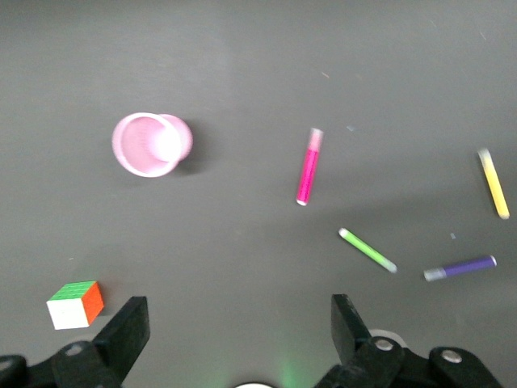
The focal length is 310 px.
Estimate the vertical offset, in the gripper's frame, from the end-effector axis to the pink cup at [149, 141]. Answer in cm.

Up by 12.3 centimeters.

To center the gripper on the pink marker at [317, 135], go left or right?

Right.

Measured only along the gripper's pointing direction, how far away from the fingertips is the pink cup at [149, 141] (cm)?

37.2 centimeters.

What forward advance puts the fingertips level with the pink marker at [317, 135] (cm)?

38.0 centimeters.

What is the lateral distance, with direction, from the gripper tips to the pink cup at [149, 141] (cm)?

Left by 17.7 centimeters.

